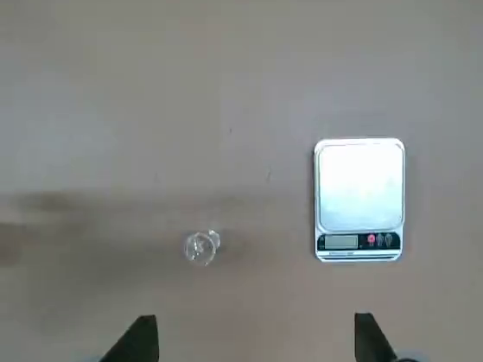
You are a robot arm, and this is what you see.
Question: How far does the white electronic scale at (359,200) sit from the gripper fingertips, in millimeters?
Answer: 413

